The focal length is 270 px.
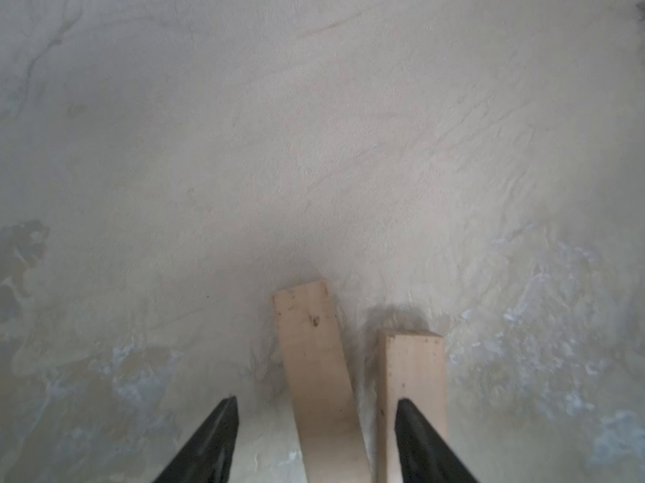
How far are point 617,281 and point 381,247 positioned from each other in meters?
0.116

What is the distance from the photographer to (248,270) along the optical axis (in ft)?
0.421

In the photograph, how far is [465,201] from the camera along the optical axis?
0.449ft

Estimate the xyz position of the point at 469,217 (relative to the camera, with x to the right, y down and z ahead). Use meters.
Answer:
(0.073, -0.011, 0.136)

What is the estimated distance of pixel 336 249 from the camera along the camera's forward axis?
0.131m

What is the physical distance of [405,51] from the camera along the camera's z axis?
14.6 cm

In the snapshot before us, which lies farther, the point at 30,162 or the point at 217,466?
the point at 30,162

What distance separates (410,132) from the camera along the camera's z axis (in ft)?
0.460

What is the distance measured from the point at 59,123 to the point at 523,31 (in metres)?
0.253

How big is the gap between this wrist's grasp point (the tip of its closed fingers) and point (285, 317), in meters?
0.028

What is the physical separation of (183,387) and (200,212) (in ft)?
0.244

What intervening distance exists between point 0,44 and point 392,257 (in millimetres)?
231

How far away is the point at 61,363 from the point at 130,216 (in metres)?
0.067

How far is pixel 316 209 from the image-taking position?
5.25 inches

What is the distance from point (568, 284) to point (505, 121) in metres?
0.082

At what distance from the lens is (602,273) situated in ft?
0.444

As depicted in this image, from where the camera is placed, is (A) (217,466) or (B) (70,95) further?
(B) (70,95)

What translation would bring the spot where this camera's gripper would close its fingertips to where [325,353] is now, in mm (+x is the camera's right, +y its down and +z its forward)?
(4, -5, 17)

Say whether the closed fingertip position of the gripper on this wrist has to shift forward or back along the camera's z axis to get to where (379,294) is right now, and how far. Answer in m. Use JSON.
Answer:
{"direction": "forward", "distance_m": 0.034}

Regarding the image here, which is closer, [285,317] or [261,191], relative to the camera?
[285,317]

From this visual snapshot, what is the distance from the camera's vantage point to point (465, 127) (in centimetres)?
14.2

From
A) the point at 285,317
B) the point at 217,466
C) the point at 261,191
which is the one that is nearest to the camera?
the point at 217,466

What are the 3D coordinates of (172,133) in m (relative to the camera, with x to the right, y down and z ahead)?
(-0.076, -0.052, 0.135)

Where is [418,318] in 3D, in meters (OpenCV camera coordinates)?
(0.045, 0.034, 0.129)

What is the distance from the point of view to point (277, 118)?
5.43 inches

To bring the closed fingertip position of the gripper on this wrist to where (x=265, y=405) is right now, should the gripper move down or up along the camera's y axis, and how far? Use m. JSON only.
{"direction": "down", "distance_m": 0.020}

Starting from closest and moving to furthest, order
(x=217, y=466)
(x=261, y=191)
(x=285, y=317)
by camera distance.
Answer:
(x=217, y=466)
(x=285, y=317)
(x=261, y=191)
